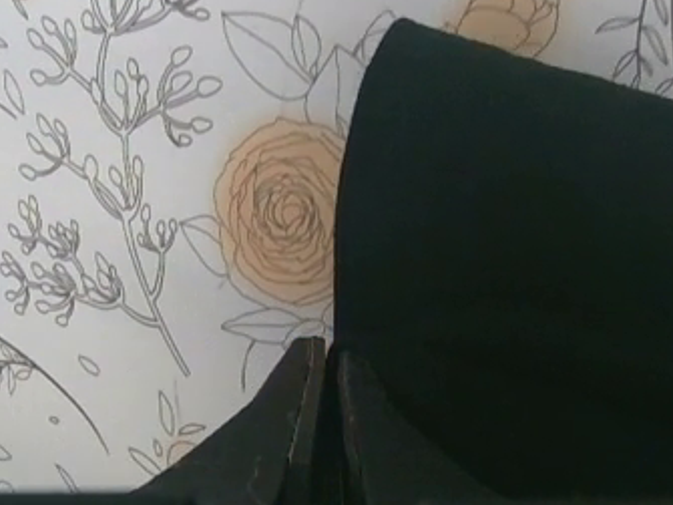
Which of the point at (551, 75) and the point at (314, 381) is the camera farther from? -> the point at (551, 75)
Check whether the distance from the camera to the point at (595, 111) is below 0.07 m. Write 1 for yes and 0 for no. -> 0
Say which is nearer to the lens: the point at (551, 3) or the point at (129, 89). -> the point at (551, 3)
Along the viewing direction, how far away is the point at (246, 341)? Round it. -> 0.17 m
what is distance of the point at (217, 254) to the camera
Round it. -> 0.17 m
